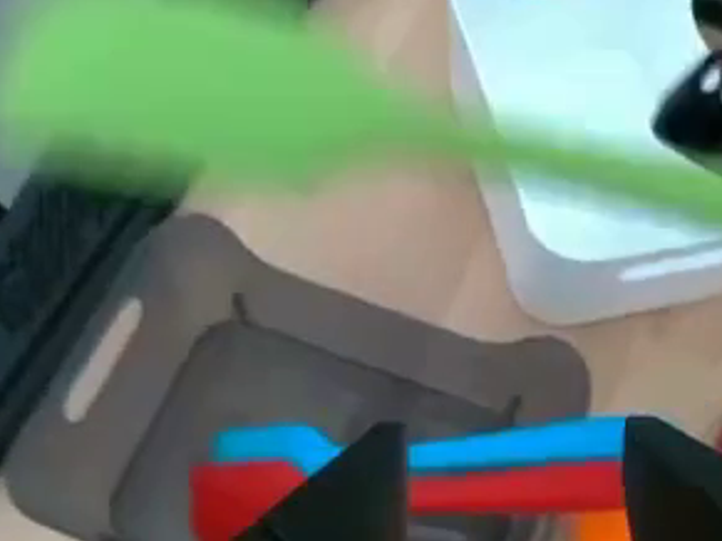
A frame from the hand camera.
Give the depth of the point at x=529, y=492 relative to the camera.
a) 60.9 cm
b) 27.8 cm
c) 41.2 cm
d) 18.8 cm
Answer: b
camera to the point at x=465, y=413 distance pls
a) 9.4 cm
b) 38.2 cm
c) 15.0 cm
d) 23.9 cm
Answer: b
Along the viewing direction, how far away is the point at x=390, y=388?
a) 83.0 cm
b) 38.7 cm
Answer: b
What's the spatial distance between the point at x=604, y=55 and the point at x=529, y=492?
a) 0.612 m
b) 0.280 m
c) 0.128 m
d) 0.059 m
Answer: b
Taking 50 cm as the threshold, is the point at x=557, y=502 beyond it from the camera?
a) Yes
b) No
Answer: b
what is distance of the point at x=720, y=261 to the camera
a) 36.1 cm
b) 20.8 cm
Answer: a
